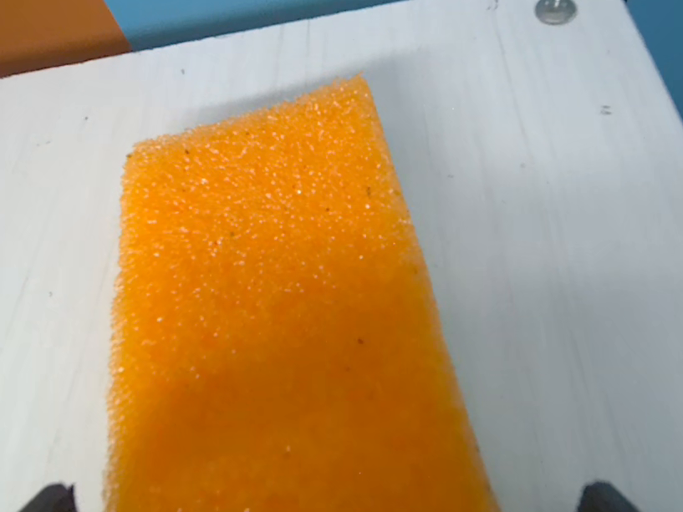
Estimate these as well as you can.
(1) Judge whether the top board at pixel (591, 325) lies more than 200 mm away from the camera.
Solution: no
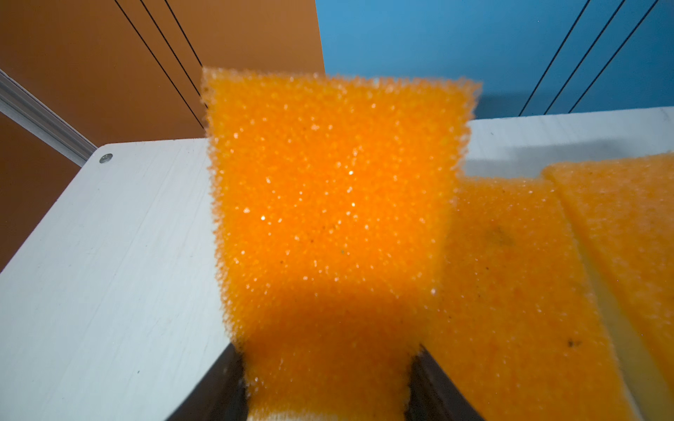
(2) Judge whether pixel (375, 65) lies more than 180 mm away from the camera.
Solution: yes
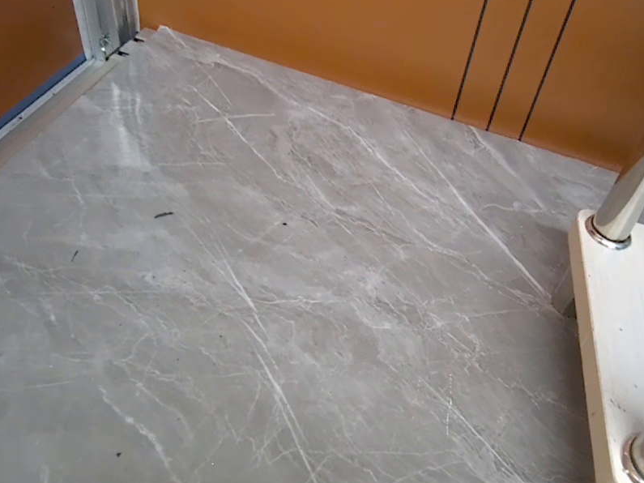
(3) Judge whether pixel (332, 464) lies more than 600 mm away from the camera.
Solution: no
